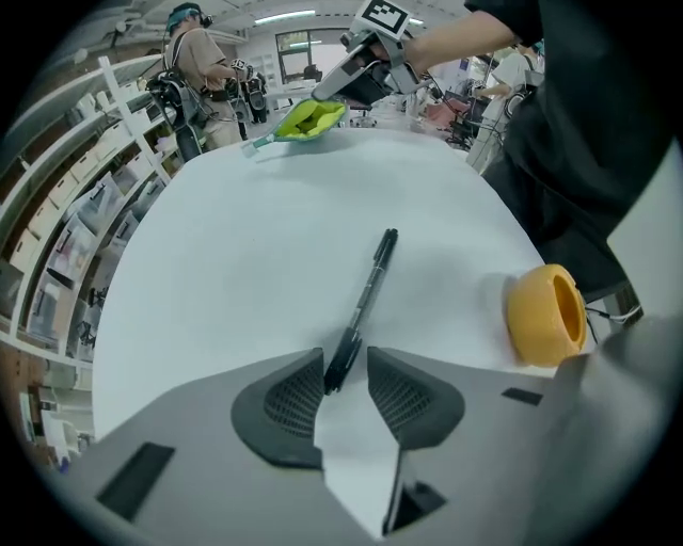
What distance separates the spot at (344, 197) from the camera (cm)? 18.5 centimetres
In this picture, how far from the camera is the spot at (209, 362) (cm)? 9.8 centimetres
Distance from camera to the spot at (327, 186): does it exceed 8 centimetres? Yes
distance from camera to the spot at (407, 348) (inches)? 4.5 inches
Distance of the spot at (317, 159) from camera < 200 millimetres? No
